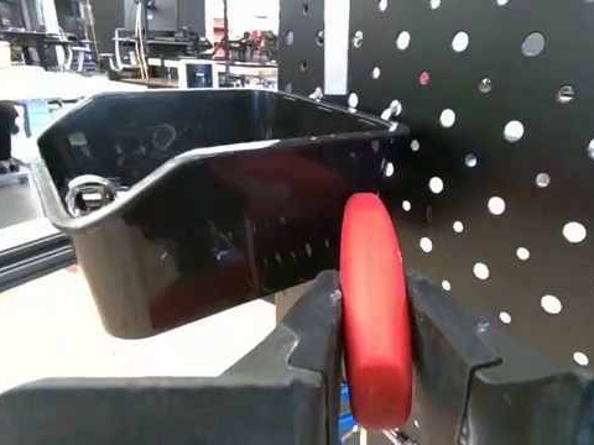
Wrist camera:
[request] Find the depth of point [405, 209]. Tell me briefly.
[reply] Around 23 centimetres.
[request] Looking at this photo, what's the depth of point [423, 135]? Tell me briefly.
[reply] About 21 centimetres from the camera.
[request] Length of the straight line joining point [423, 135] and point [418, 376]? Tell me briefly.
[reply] Estimated: 16 centimetres.
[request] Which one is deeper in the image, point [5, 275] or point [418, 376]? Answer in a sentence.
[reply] Point [5, 275] is farther.
